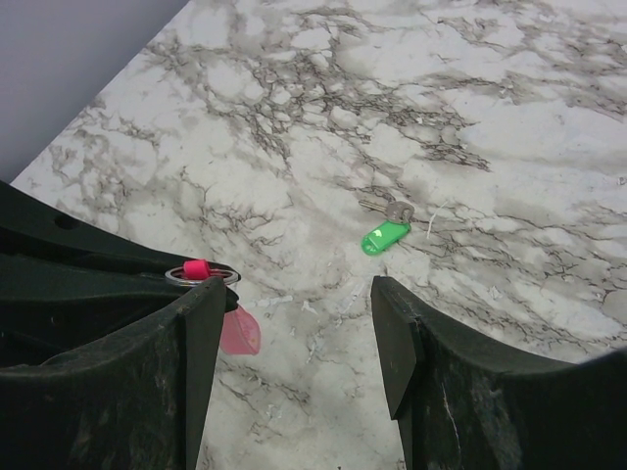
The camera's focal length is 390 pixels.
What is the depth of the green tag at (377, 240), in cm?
35.8
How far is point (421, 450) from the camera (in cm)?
8.8
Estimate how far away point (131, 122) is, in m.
0.529
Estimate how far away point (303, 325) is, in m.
0.344
